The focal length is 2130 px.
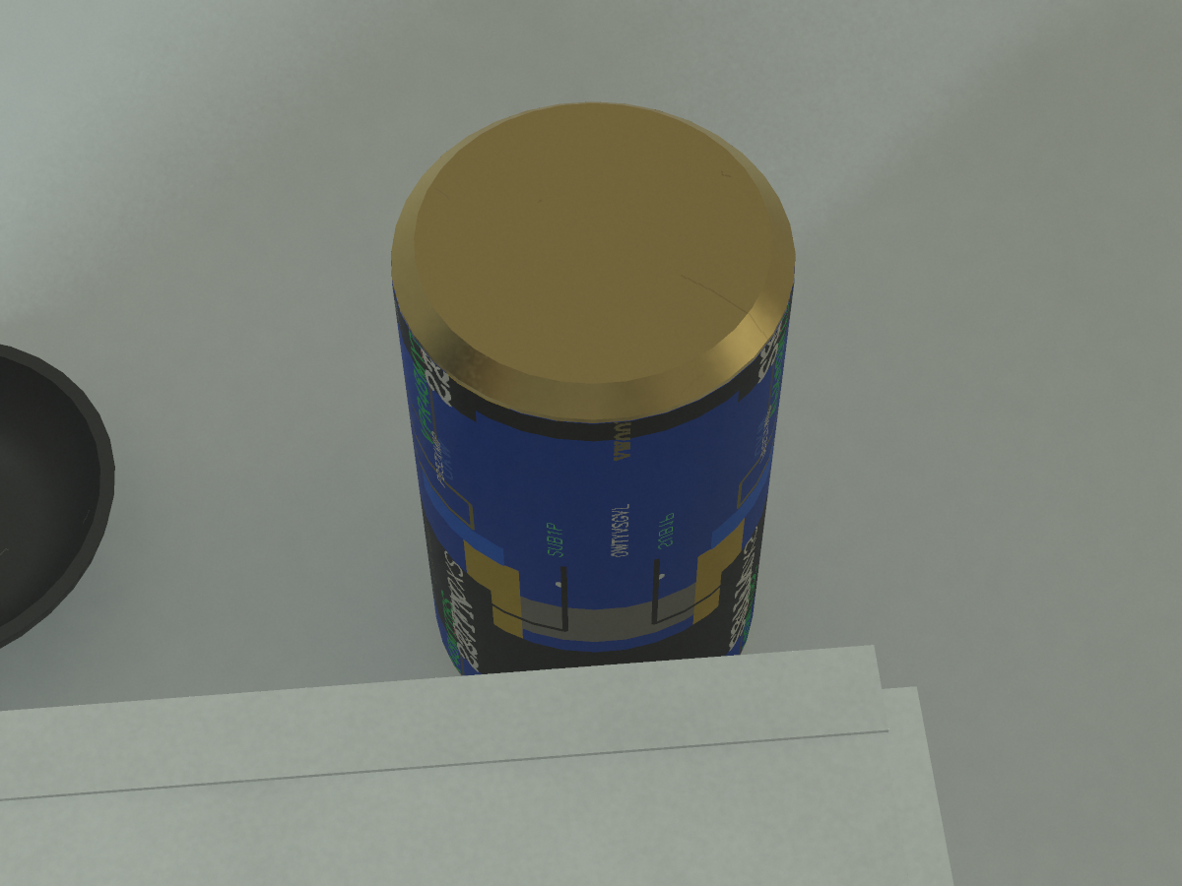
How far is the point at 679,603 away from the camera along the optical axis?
387 mm

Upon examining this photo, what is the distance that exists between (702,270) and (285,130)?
20.7cm

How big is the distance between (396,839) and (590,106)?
18.9 centimetres

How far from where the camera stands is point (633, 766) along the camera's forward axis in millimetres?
201

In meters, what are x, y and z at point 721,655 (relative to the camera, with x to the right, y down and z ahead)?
(0.026, 0.042, 0.419)

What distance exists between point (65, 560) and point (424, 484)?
0.099 metres

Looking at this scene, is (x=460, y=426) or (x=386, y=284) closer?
(x=460, y=426)

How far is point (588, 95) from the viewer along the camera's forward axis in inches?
20.69

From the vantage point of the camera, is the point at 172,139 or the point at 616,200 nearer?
the point at 616,200

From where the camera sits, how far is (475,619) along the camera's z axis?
0.402 metres

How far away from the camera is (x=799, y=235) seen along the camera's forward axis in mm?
501

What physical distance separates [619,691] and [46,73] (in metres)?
0.372

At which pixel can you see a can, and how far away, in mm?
(592, 385), 329 mm

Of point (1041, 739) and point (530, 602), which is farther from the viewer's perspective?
point (1041, 739)

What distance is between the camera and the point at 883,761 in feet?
0.660

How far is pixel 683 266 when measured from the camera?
34.1 cm

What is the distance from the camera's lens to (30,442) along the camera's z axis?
46.0cm

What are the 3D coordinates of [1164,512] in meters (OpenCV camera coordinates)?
(0.123, 0.015, 0.459)
